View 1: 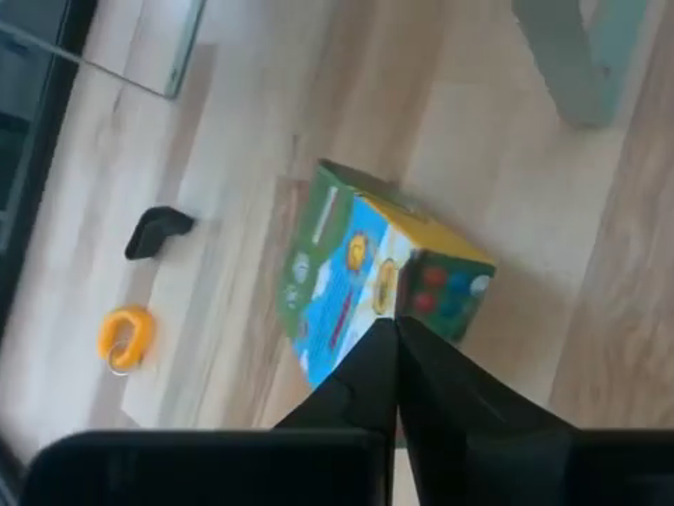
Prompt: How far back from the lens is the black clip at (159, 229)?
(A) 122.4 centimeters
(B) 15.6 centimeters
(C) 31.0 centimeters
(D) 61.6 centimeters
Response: (C) 31.0 centimeters

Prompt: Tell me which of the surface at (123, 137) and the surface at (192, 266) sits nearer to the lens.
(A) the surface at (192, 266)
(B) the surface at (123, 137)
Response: (A) the surface at (192, 266)

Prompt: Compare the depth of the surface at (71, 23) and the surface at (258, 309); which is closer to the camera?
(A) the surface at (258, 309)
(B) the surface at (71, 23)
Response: (A) the surface at (258, 309)

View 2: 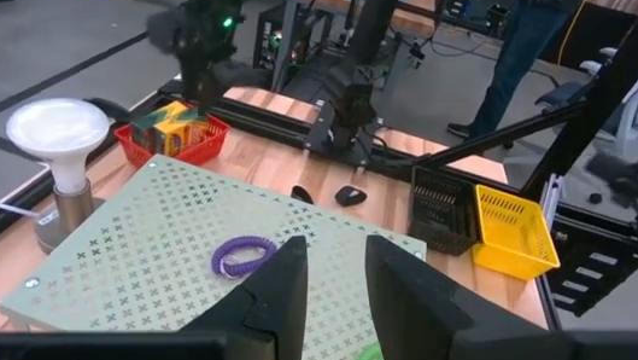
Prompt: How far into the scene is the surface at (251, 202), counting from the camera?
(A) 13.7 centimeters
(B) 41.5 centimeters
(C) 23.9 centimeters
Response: (B) 41.5 centimeters

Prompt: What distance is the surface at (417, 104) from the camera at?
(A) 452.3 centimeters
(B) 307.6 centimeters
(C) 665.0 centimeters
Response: (B) 307.6 centimeters

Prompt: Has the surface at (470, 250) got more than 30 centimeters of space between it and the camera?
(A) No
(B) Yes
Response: (B) Yes

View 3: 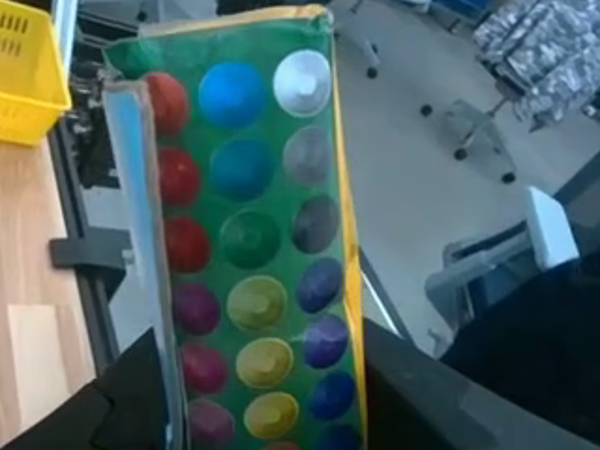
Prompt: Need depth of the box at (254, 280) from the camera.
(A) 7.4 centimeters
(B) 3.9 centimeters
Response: (A) 7.4 centimeters

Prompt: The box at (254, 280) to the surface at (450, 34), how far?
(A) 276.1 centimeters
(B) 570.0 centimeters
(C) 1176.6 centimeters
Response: (B) 570.0 centimeters

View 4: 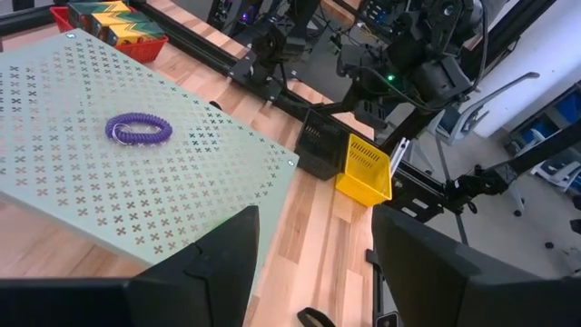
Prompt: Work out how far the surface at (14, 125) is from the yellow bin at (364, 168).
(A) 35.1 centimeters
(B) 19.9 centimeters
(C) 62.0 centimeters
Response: (C) 62.0 centimeters

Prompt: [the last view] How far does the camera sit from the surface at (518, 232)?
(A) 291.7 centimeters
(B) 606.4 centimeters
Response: (A) 291.7 centimeters

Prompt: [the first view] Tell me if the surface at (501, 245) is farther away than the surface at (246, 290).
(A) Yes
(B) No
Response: (B) No

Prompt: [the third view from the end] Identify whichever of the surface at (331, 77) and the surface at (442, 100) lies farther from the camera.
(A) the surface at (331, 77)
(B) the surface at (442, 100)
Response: (B) the surface at (442, 100)

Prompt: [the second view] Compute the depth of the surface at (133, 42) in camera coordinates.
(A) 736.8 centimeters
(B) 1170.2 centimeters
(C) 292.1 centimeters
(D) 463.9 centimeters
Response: (C) 292.1 centimeters

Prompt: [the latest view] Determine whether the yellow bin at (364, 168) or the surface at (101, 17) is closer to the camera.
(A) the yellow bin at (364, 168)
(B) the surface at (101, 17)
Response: (B) the surface at (101, 17)

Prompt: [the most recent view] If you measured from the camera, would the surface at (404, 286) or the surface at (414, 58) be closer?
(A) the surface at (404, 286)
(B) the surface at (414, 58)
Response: (A) the surface at (404, 286)

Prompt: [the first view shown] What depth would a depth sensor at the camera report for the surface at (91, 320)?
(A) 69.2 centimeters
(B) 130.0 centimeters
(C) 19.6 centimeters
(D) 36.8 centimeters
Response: (D) 36.8 centimeters

